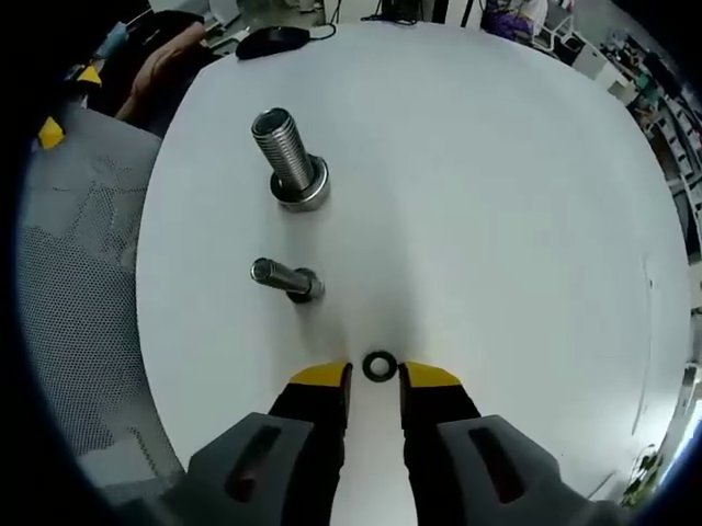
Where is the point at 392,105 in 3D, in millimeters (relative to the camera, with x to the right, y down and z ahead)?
(23, -131, 163)

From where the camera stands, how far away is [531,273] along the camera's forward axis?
0.13m

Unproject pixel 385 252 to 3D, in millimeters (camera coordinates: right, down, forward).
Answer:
(12, -4, 137)

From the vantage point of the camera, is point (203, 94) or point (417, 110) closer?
point (417, 110)

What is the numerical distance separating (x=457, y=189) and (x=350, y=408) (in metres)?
0.16

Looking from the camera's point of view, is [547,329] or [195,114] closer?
[547,329]

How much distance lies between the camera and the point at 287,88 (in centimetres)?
17.4

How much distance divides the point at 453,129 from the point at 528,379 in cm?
20.1

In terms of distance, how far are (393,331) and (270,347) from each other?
7.6 centimetres

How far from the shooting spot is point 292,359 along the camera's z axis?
4.92 inches

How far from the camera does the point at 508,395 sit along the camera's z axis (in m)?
0.12

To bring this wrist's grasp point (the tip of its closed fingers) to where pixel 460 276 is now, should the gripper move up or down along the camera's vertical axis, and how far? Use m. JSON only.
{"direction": "up", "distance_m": 0.045}

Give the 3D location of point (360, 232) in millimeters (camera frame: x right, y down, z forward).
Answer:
(-3, -16, 140)

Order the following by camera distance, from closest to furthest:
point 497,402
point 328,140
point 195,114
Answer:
point 497,402 < point 328,140 < point 195,114

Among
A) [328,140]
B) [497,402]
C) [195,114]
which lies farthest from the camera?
[195,114]

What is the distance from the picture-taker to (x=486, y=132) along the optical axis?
0.16 meters

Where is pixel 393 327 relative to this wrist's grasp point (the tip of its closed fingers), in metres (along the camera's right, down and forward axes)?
(0.005, -0.017, 0.000)

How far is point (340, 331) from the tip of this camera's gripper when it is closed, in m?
0.03

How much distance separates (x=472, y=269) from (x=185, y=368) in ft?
0.72

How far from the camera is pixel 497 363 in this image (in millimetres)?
122

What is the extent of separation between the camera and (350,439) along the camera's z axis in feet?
0.37

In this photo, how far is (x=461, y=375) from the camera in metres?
0.12

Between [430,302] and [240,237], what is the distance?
0.13 m

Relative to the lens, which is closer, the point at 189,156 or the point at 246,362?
the point at 246,362

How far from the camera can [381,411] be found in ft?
0.39

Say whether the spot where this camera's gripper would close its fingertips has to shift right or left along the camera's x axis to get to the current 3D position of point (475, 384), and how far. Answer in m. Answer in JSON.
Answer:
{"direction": "right", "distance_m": 0.059}

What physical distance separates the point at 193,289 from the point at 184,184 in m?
0.10
